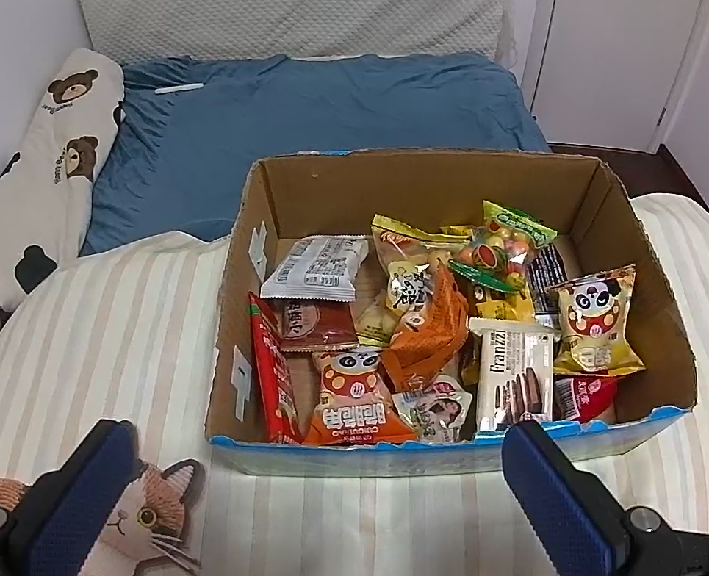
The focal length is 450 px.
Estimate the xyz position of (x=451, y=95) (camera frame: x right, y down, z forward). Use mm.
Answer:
(305, -586, 1276)

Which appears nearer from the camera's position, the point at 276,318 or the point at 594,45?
the point at 276,318

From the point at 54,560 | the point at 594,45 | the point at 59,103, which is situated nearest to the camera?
the point at 54,560

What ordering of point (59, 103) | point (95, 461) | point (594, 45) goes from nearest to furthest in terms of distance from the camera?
point (95, 461) < point (59, 103) < point (594, 45)

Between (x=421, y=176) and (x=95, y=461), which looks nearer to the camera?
(x=95, y=461)

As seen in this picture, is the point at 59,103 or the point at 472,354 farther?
the point at 59,103

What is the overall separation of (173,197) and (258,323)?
799 mm

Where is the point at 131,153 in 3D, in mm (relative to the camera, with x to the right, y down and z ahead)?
(-614, -380, 1107)

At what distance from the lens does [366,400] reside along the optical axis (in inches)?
12.40

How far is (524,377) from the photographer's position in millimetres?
325

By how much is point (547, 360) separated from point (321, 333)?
0.185 m

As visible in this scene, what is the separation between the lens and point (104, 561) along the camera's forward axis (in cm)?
26.8

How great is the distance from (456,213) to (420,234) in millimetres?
59

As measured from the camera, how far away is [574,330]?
0.335m

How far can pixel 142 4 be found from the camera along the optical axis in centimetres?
119.8

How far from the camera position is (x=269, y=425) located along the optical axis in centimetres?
29.2

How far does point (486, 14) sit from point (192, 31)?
3.400 feet

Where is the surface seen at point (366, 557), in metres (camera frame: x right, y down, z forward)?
(0.013, 0.196, 0.288)

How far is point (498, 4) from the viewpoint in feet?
4.307

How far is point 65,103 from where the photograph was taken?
1023 mm

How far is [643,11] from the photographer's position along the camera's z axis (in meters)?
1.326

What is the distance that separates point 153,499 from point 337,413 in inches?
6.29

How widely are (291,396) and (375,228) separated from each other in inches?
6.40
